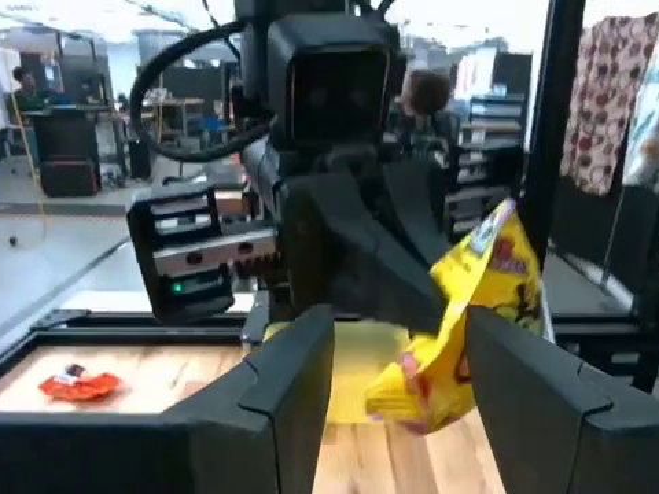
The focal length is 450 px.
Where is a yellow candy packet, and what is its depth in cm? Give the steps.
Position in the image: (420, 395)
Edge pixels: (378, 418), (533, 251)
Span in pixels = √((533 - 378)² + (418 - 251)²) = 228 px
True span ≈ 6.5 cm
Depth = focal length × true span / span in pixels = 450 × 6.5 / 228 = 12.8 cm
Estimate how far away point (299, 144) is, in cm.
20.6
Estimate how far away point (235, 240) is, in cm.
18.5
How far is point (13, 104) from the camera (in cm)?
467.1
